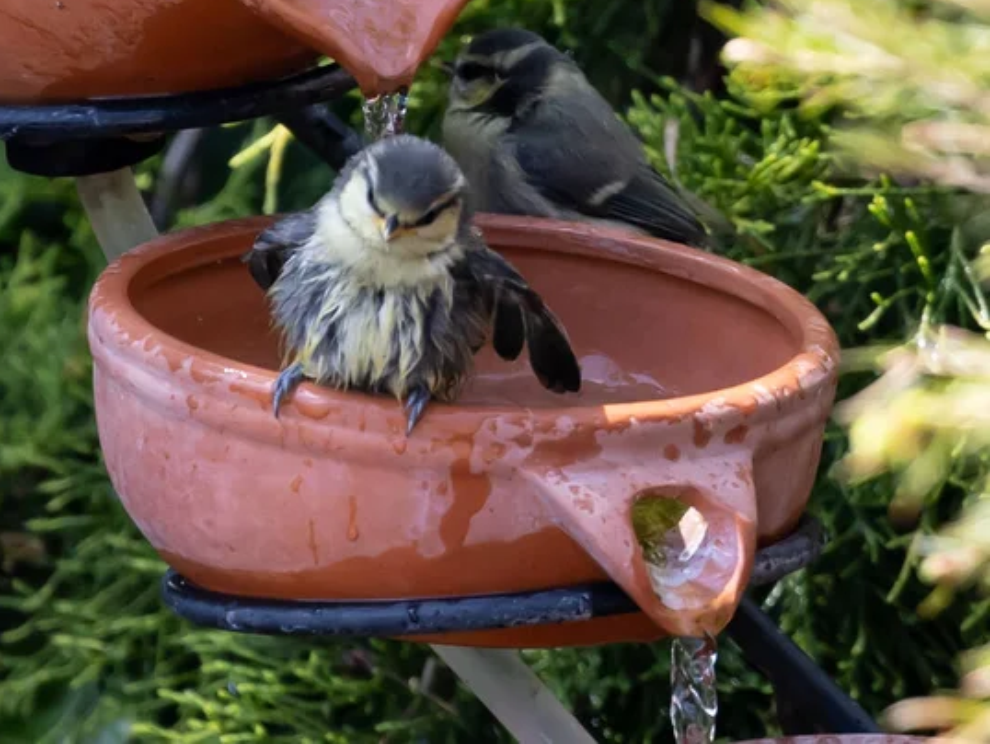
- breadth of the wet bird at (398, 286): 10.4 cm.
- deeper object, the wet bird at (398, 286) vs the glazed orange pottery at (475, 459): The wet bird.
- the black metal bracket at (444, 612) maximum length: 17.6 cm.
